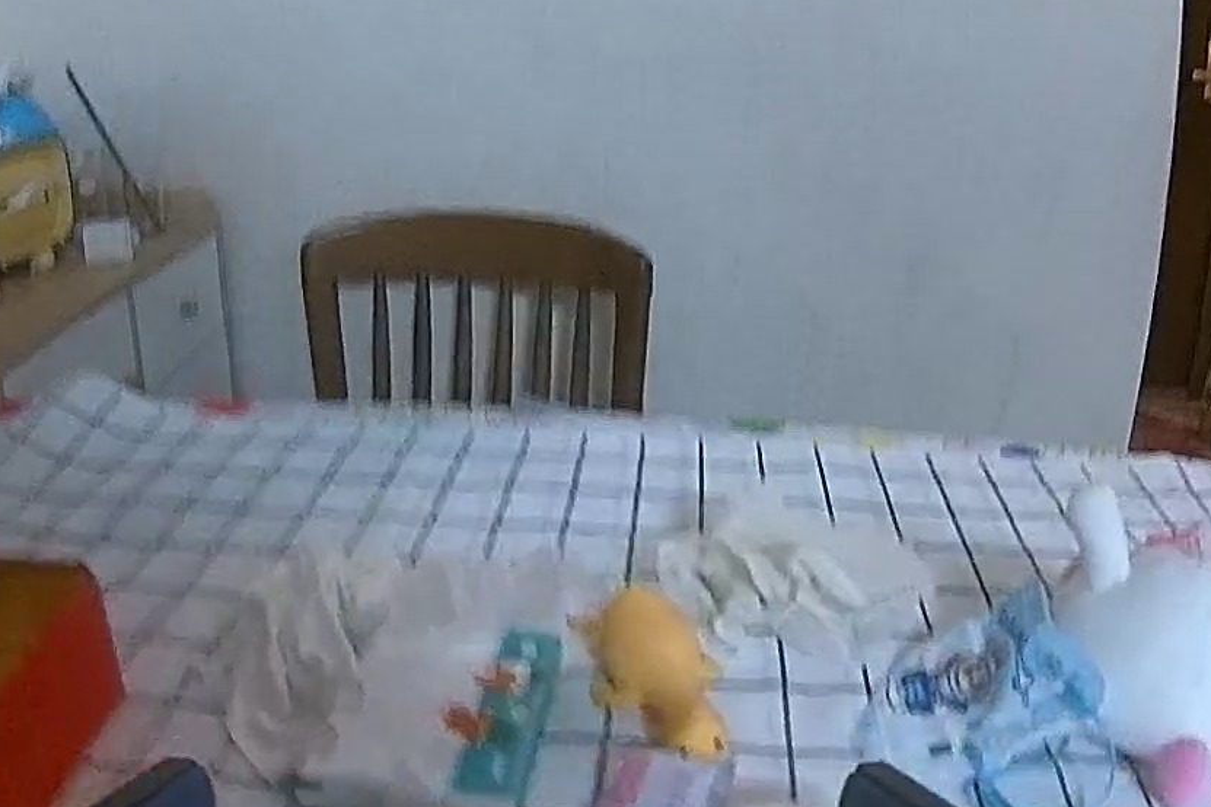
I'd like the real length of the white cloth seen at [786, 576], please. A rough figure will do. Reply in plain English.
It's 132mm long.

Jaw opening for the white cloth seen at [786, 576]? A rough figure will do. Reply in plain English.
About 62mm, judging by the image.

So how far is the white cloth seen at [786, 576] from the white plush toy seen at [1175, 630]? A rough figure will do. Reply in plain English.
Looks like 182mm.

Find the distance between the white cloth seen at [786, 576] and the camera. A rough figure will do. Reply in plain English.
Depth: 493mm.

